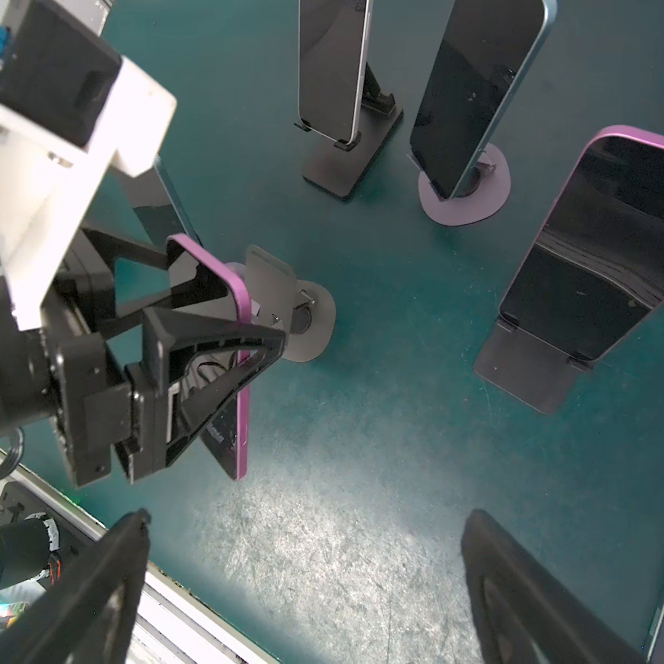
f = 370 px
If a spotlight crossed the photo starting at the right edge, would it light the dark rectangular stand near [524, 365] before or after lighting the centre? Before
Which vertical edge of the picture, left or right, is nearest to the purple-edged phone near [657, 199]? Right
